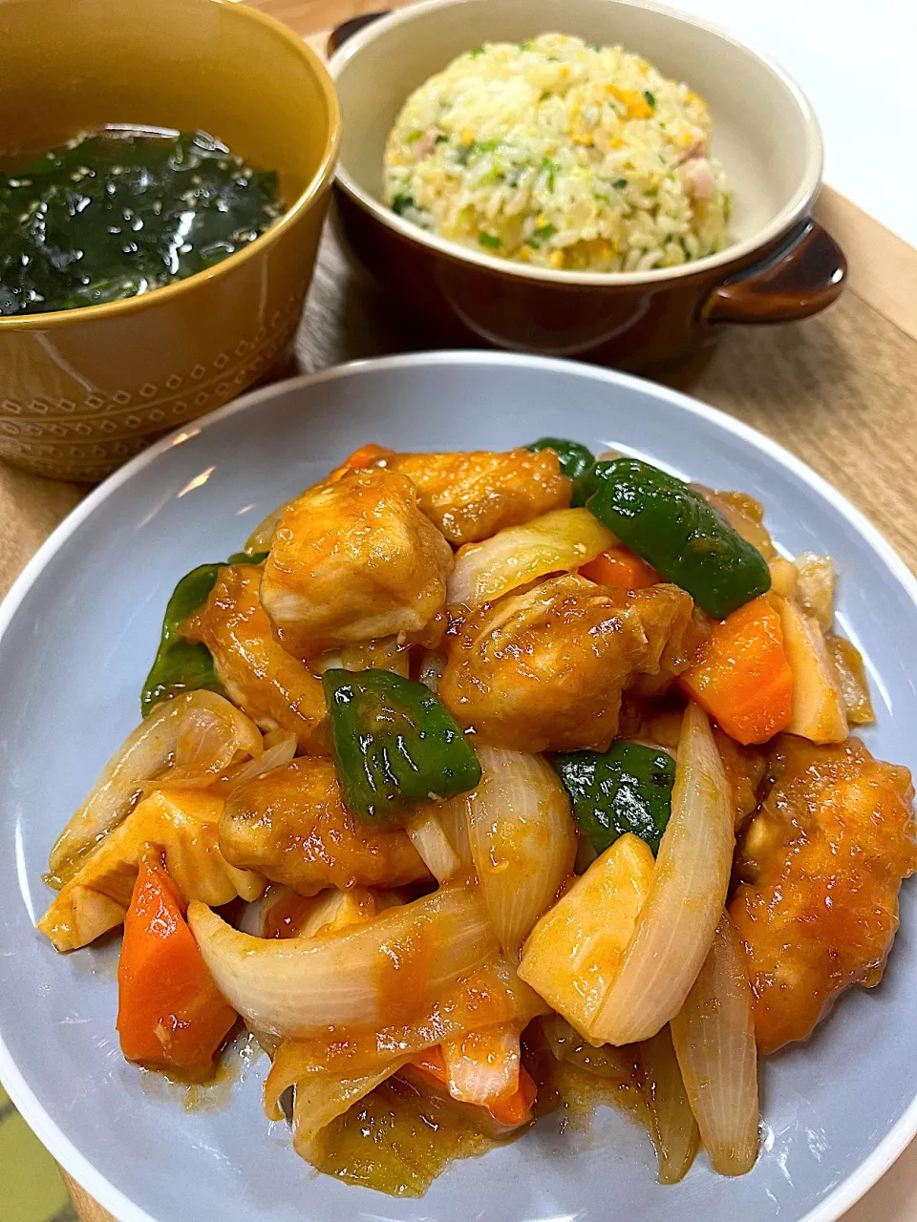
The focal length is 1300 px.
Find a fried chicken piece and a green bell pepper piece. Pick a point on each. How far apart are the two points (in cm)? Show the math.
Fried chicken piece: at (559, 663), depth ≈ 27.1 cm
Green bell pepper piece: at (679, 535), depth ≈ 29.7 cm
Gap in the image plane ≈ 4.1 cm
Depth gap = 29.7 - 27.1 = 2.6 cm
Distance = sqrt(gap in the image plane^2 + depth gap^2) = sqrt(4.1^2 + 2.6^2) = 4.9 cm
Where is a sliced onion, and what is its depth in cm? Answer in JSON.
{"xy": [676, 895], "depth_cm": 25.8}
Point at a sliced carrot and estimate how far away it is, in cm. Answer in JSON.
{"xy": [166, 982], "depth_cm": 26.9}
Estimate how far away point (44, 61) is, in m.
0.367
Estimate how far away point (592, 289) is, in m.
0.358
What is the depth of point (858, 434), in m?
0.398
